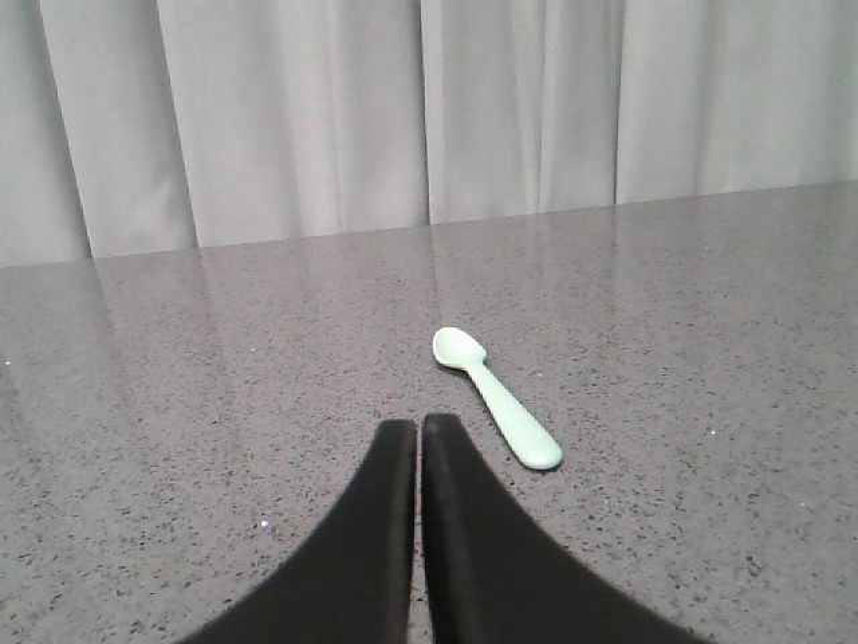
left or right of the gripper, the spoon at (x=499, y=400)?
Right.
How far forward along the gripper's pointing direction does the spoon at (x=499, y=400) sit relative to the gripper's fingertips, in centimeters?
About 22 cm.
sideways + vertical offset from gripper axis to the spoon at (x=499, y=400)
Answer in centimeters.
Right: 5 cm, down: 12 cm.
